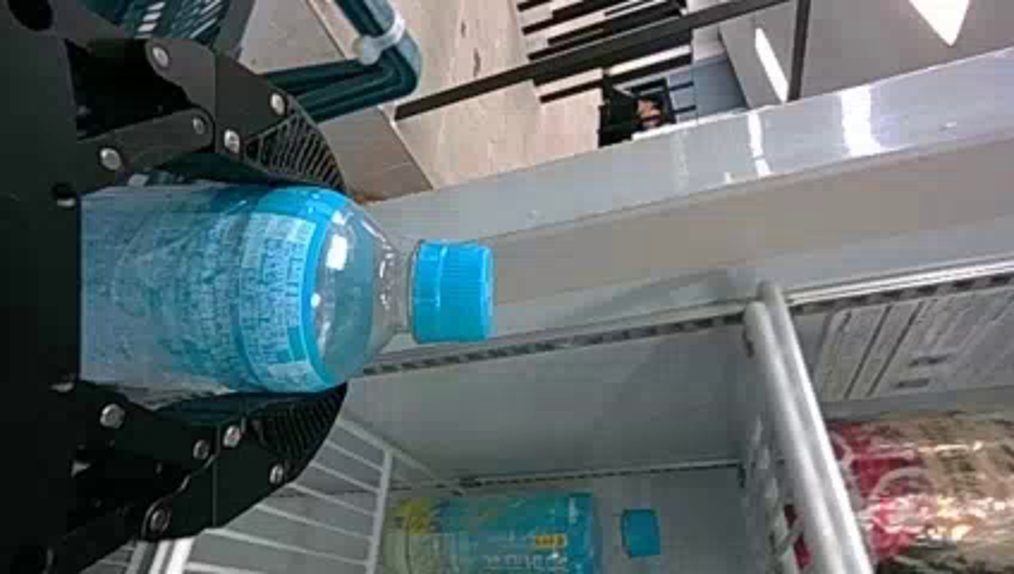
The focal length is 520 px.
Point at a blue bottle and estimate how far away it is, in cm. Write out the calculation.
Pixel: (254, 288)
Edge pixels: (288, 187), (288, 391)
Apparent size = 391 - 187 = 204 px
Physical size ≈ 5.9 cm
Depth = focal length · physical size / apparent size = 520 · 5.9 / 204 = 15.0 cm
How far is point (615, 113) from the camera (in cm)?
464.6
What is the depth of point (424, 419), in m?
0.391
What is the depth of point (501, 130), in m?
1.864
